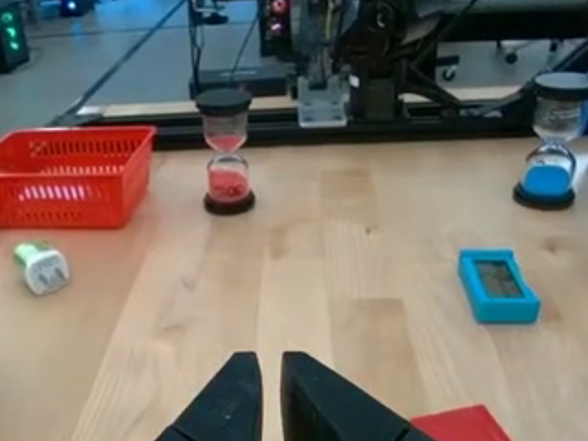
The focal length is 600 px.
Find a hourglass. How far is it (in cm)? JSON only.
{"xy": [565, 88], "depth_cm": 43.6}
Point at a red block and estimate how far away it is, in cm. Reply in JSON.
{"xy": [468, 432], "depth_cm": 27.8}
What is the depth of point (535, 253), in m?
0.425
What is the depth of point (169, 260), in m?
0.465
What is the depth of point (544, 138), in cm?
46.7
